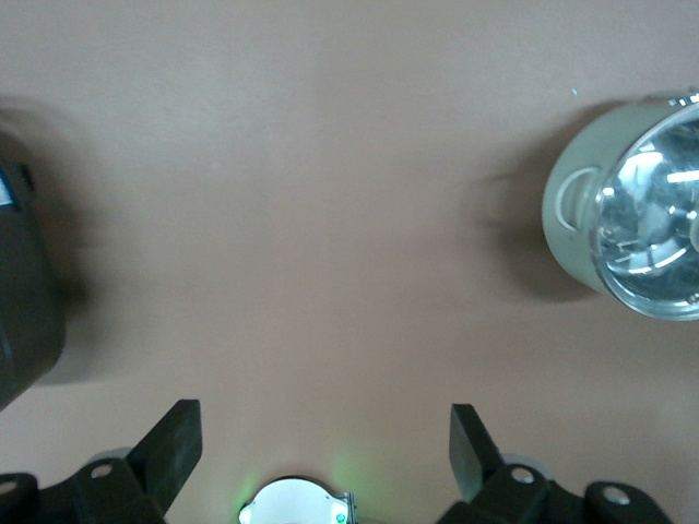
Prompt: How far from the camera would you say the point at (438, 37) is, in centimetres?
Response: About 51.3 centimetres

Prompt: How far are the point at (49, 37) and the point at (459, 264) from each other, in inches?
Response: About 23.3 inches

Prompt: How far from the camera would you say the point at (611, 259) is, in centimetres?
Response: About 50.2 centimetres

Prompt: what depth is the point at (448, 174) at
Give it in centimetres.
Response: About 56.4 centimetres

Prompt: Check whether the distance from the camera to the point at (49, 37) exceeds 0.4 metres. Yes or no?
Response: Yes

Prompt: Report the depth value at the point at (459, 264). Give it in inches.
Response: About 23.8 inches

